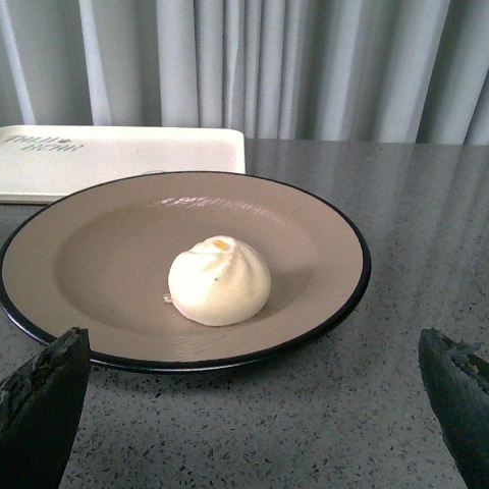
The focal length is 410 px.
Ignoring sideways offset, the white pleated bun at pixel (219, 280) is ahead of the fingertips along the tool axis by 10.8 cm.
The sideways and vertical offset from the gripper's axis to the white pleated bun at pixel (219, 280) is 0.4 cm left and 5.6 cm down.
